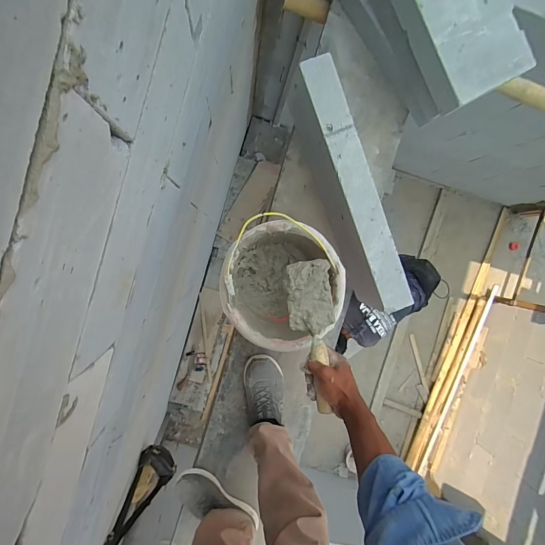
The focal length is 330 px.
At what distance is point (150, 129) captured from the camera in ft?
1.691

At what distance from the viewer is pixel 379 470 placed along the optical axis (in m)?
0.442

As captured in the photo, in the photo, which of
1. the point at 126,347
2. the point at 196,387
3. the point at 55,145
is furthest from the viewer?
the point at 196,387

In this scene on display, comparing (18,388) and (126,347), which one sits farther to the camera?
(126,347)

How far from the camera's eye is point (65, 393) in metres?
0.482

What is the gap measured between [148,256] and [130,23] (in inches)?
18.12

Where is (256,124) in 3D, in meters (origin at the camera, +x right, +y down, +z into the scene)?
(-0.120, -1.119, 2.499)

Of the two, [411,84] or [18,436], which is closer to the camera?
[18,436]

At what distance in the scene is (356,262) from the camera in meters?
0.935

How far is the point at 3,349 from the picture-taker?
0.995 feet

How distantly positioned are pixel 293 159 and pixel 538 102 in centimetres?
79.1

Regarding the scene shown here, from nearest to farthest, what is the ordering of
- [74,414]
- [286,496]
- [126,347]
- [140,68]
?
[140,68]
[74,414]
[286,496]
[126,347]

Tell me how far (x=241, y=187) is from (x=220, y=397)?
5.977 ft

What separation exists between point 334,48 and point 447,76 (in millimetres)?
320

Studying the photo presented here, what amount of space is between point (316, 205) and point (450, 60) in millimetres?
442

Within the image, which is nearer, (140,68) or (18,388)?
(18,388)

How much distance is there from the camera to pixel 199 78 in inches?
28.06

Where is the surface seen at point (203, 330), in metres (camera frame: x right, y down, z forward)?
(-0.536, 0.448, 2.579)

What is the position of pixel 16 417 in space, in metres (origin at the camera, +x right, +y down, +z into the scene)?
(-0.279, 0.158, 0.361)

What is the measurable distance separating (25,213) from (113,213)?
0.641 ft

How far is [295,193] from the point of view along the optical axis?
3.049 ft

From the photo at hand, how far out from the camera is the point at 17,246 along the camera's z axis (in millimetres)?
282

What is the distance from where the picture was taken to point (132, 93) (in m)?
0.412
